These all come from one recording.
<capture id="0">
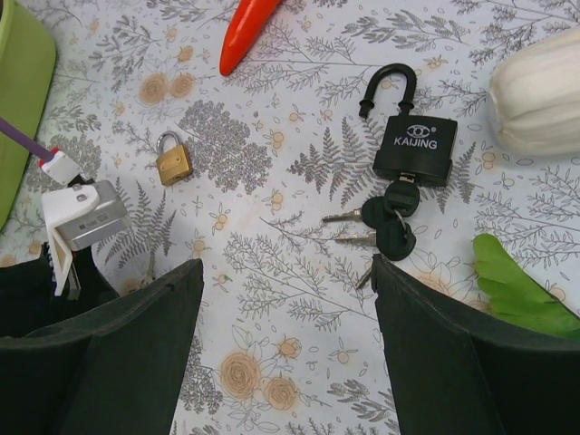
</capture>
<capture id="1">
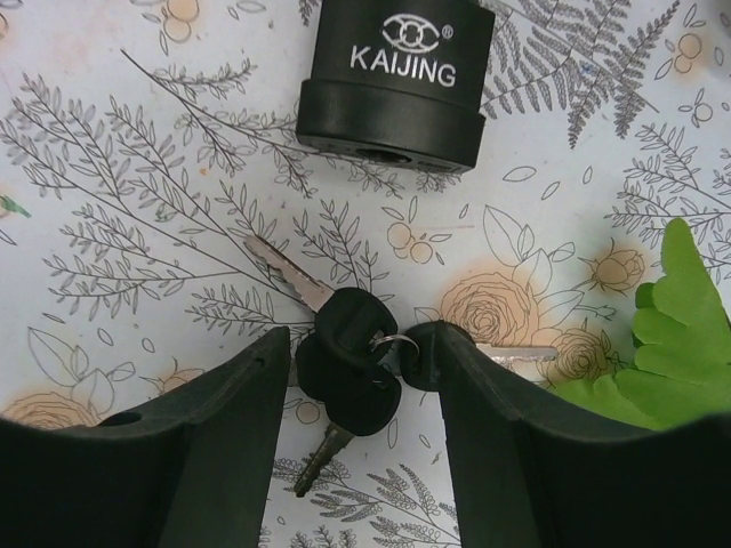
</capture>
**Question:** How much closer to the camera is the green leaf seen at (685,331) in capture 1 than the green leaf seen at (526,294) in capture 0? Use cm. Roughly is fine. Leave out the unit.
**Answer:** 8

